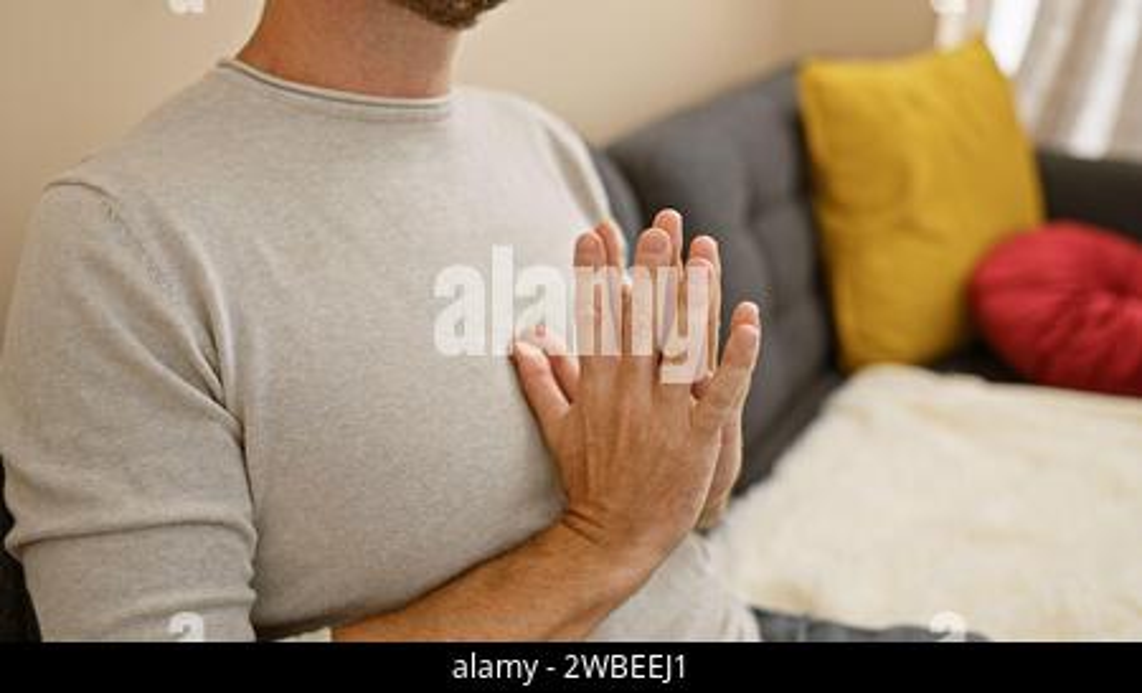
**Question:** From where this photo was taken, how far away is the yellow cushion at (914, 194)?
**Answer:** 244.3 cm

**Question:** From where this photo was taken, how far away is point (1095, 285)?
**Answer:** 242.2 cm

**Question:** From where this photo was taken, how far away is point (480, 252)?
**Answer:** 146.4 cm

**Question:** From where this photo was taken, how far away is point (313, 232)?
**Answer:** 137.8 cm

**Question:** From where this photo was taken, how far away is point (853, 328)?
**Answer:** 241.6 cm

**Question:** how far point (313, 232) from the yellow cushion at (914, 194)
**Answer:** 126.9 cm

